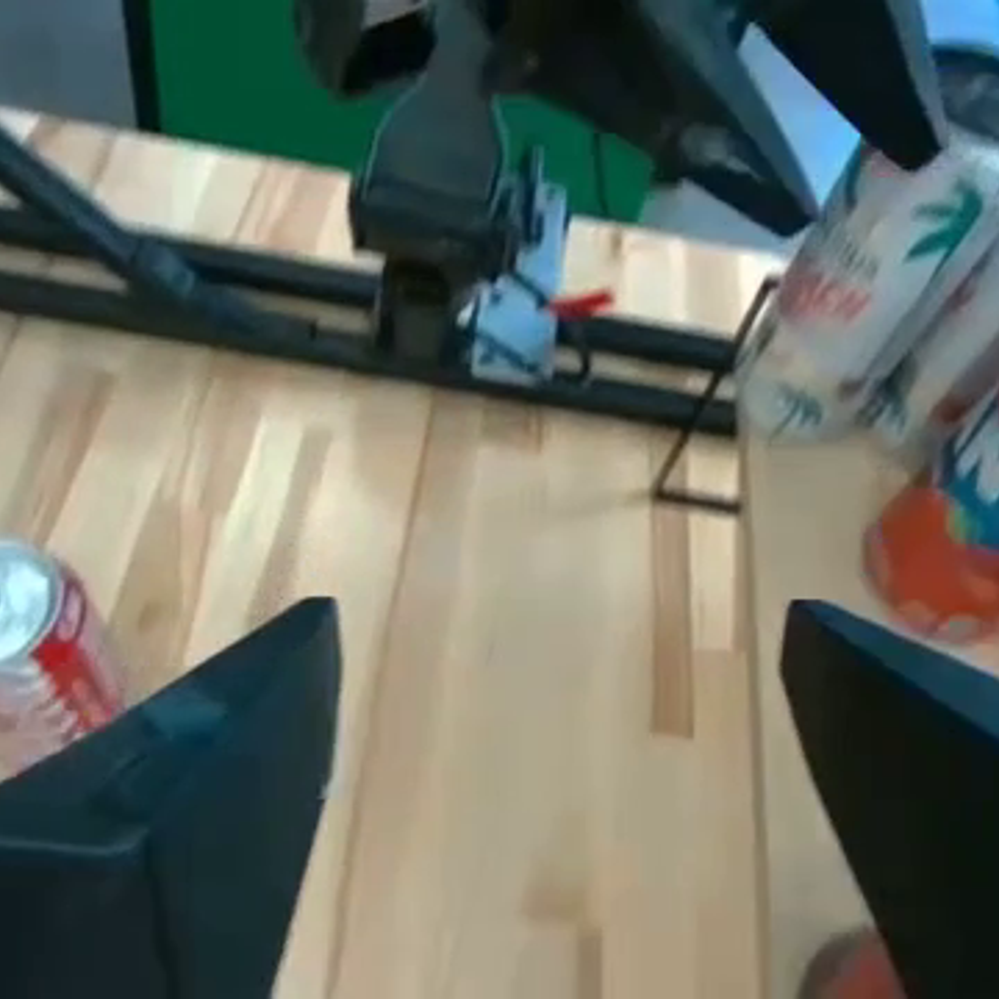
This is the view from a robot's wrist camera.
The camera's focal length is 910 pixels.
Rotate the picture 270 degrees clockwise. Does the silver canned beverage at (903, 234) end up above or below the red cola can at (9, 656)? above
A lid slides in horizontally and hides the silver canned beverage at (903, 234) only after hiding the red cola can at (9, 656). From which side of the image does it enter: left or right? left
